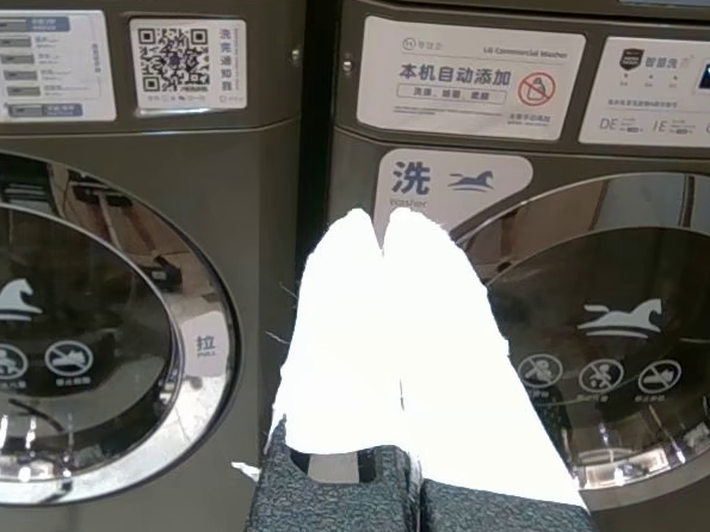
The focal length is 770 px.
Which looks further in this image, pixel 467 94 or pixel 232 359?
pixel 232 359

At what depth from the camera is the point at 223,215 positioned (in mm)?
795

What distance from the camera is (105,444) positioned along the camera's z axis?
3.241 feet

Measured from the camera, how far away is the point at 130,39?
25.95 inches

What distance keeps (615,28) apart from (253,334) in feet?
1.655

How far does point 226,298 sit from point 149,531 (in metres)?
0.458

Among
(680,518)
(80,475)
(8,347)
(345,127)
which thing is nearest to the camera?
(345,127)

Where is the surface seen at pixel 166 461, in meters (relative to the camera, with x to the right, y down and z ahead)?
(-0.251, 0.258, 1.011)

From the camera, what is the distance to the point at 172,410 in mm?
960

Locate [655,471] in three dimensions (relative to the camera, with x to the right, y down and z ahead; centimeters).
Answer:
(39.4, 27.1, 103.7)

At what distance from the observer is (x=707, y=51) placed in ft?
2.252

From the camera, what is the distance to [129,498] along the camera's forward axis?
105.9cm

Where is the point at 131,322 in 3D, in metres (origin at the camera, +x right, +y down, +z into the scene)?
(-0.257, 0.064, 0.873)

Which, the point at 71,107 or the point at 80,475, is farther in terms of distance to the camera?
the point at 80,475

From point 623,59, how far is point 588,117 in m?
0.060

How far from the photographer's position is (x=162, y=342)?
0.897 metres

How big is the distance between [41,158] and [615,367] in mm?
684

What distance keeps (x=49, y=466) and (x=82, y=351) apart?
0.215m

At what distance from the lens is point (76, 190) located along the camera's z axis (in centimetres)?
74.7

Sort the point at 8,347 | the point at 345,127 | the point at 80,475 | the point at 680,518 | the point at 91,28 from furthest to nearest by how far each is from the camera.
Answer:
the point at 680,518 → the point at 80,475 → the point at 8,347 → the point at 345,127 → the point at 91,28

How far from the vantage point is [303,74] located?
746mm

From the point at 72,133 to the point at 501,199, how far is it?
1.369 feet

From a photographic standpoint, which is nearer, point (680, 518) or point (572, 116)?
point (572, 116)
